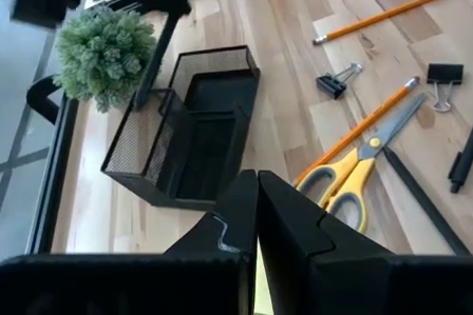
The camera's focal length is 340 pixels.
For a person standing where the camera is and facing the same way, which hand, right or left, is farther from the scissors?
left

Nudging the scissors so it sits nearer the image's vertical centre line means moving it which way, right or left?
left

